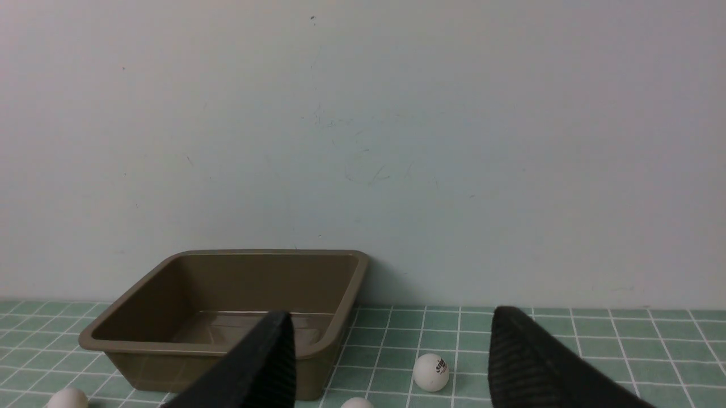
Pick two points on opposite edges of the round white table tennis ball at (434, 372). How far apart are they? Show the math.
Actual size: about 3.9 cm
Edge pixels: (413, 372), (449, 372)
Apparent size = 449 - 413 = 36 px
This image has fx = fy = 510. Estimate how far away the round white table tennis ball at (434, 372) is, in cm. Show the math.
Distance = focal length * actual size / apparent size = 510 * 3.9 / 36 = 55.2 cm
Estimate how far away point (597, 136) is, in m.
0.595
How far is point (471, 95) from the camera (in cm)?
60.2
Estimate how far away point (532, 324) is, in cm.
10.3
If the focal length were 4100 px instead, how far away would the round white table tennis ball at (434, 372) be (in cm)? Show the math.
Distance = focal length * actual size / apparent size = 4100 * 3.9 / 36 = 444.2 cm
